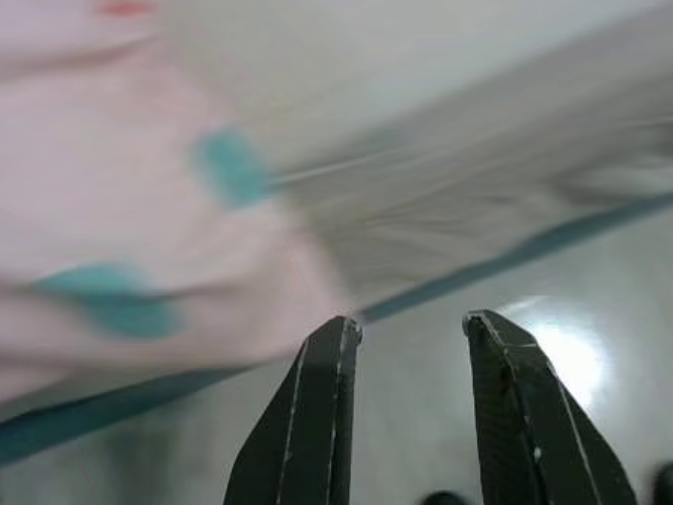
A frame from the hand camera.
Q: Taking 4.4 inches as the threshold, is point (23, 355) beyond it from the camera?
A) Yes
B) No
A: A) Yes
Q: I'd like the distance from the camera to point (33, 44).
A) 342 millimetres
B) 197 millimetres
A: B) 197 millimetres
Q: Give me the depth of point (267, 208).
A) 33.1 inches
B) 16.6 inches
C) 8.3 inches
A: C) 8.3 inches
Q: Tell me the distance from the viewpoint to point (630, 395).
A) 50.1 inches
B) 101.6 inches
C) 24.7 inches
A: C) 24.7 inches
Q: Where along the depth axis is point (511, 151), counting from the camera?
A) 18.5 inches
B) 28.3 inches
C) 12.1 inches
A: C) 12.1 inches
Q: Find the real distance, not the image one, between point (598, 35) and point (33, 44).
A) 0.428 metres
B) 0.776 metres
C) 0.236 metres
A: C) 0.236 metres
